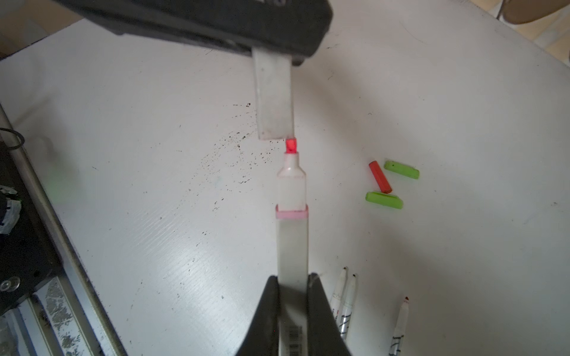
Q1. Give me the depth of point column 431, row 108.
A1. Approx. 30.1 cm.

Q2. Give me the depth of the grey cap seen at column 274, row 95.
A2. Approx. 6.9 cm.

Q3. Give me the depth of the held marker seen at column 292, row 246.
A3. Approx. 8.1 cm.

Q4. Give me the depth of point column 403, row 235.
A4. Approx. 24.3 cm.

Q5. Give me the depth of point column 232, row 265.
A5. Approx. 22.6 cm.

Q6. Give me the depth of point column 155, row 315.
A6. Approx. 21.0 cm.

